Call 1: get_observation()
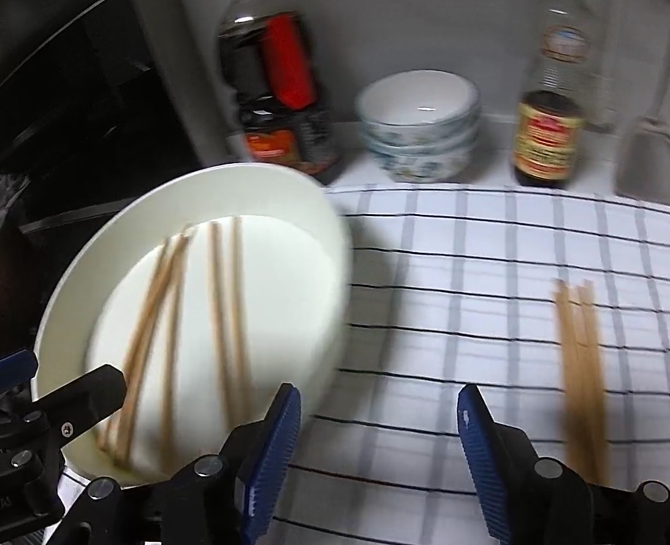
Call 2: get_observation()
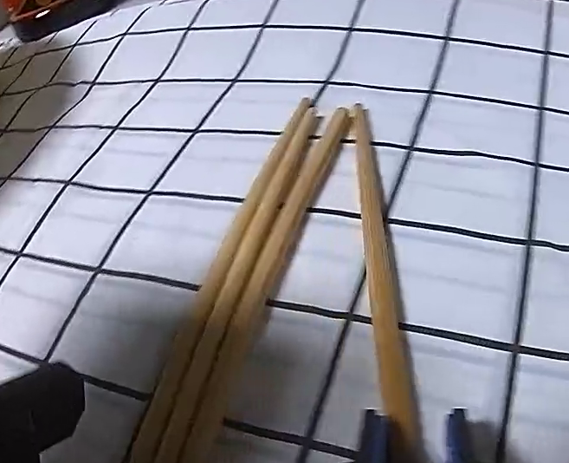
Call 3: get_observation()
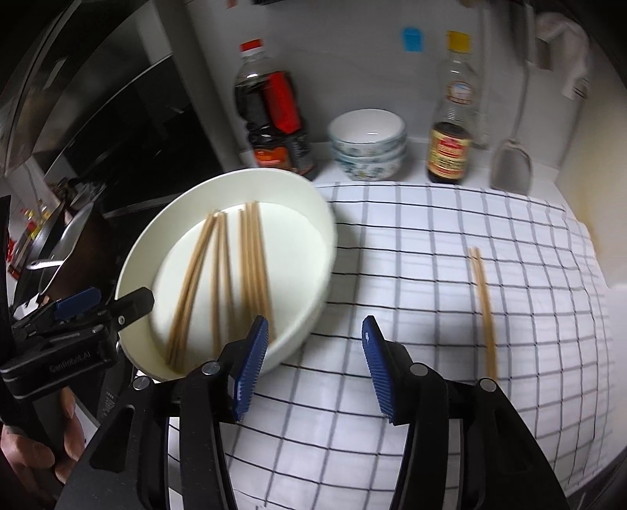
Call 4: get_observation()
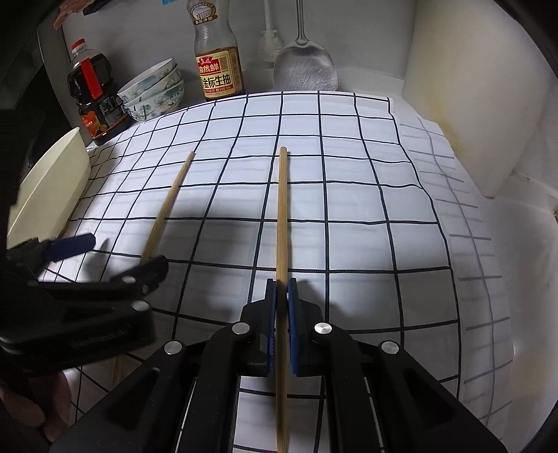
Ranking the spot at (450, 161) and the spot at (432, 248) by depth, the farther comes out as the spot at (450, 161).
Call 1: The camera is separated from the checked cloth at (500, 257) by 0.308 m.
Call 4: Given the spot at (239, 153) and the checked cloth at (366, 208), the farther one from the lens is the spot at (239, 153).
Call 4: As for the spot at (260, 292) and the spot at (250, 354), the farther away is the spot at (260, 292).
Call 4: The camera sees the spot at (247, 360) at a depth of 0.064 m.
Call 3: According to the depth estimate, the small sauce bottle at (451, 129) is 0.267 m from the camera.
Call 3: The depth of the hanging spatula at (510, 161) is 0.265 m.
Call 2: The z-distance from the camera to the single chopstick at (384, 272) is 0.155 m.
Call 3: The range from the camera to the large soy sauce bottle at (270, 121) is 0.312 m.
